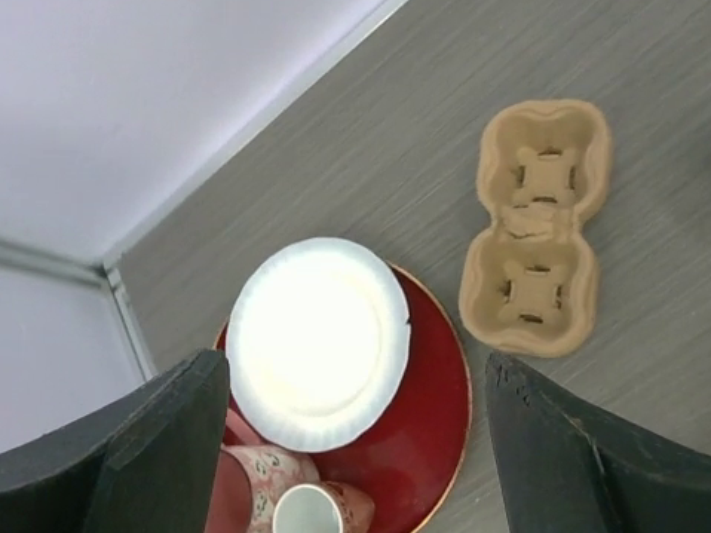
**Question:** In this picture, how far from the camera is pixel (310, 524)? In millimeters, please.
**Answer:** About 486 millimeters.

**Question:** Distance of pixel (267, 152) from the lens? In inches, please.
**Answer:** About 27.9 inches.

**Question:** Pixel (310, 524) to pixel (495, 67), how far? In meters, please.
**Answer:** About 0.472 meters.

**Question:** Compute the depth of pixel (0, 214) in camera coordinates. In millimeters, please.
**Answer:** About 686 millimeters.

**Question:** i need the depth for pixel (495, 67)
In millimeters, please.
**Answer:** About 597 millimeters.

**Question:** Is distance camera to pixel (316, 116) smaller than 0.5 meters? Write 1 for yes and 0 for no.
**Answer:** 0

